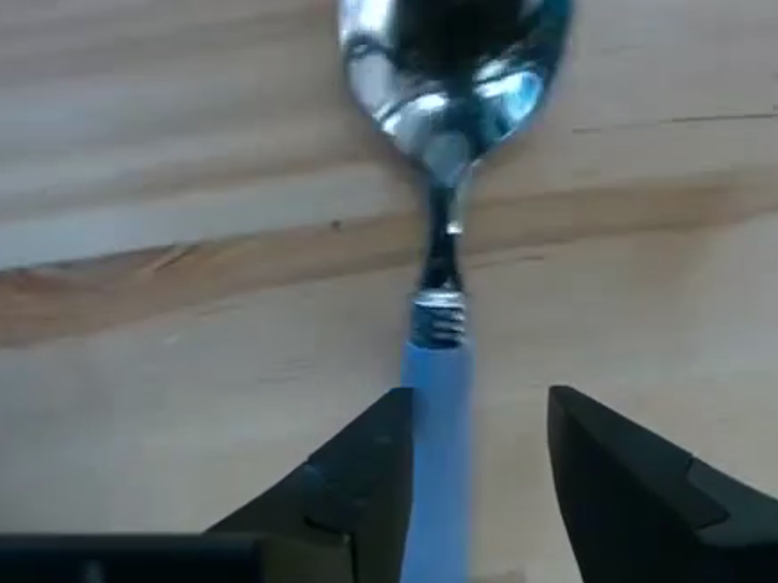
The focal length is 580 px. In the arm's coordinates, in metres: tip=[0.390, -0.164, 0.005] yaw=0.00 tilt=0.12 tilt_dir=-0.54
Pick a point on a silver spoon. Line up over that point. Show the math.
Silver spoon: at (451, 49)
Where the gripper would land: (478, 389)
Error right in the picture ≈ -0.006 m
Error up in the picture ≈ 0.063 m
Picture right, in the arm's axes = (cos(yaw), sin(yaw)) = (cos(0.00), sin(0.00)) = (1.000, 0.000)
Picture up, in the arm's axes = (-sin(yaw), cos(yaw)) = (0.000, 1.000)
Move = error right × picture right + error up × picture up = -0.006 × (1.000, 0.000) + 0.063 × (0.000, 1.000) = (-0.006, 0.063) m
Target = tip + move = (0.390, -0.164) + (-0.006, 0.063) = (0.384, -0.101) m
Distance to move = √((-0.006)² + 0.063²) = 0.063 m
Lined up already (within 0.02 m)? 0.063 ≥ 0.02, so no
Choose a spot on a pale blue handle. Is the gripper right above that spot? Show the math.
Pale blue handle: at (435, 369)
Where the gripper would land: (478, 389)
Error right in the picture ≈ -0.009 m
Error up in the picture ≈ 0.006 m
Picture right, in the arm's axes = (cos(yaw), sin(yaw)) = (cos(0.00), sin(0.00)) = (1.000, 0.000)
Picture up, in the arm's axes = (-sin(yaw), cos(yaw)) = (0.000, 1.000)
Move = error right × picture right + error up × picture up = -0.009 × (1.000, 0.000) + 0.006 × (0.000, 1.000) = (-0.009, 0.006) m
Target = tip + move = (0.390, -0.164) + (-0.009, 0.006) = (0.381, -0.158) m
Distance to move = √((-0.009)² + 0.006²) = 0.011 m
Lined up (within 0.02 m)? 0.011 < 0.02, so yes
